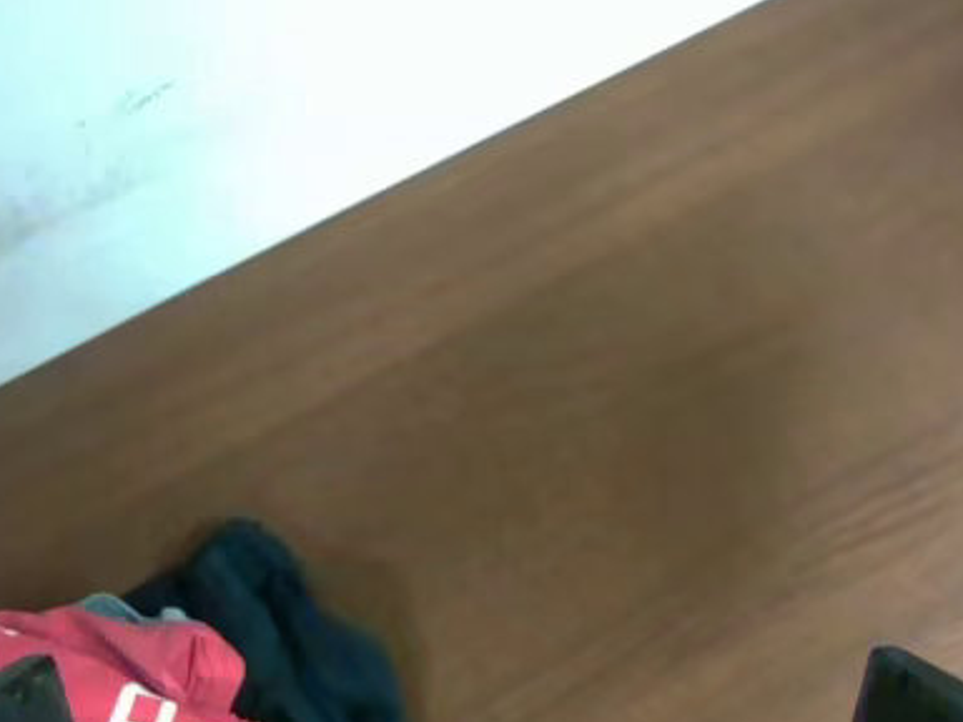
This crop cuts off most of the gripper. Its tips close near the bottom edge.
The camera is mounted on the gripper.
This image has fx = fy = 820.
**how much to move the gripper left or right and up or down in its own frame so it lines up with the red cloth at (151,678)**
left by 17.2 cm, down by 25.3 cm

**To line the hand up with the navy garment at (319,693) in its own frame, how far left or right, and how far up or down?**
left by 8.6 cm, down by 28.0 cm

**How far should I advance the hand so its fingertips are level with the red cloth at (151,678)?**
25.9 cm

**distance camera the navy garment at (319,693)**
46.6 cm

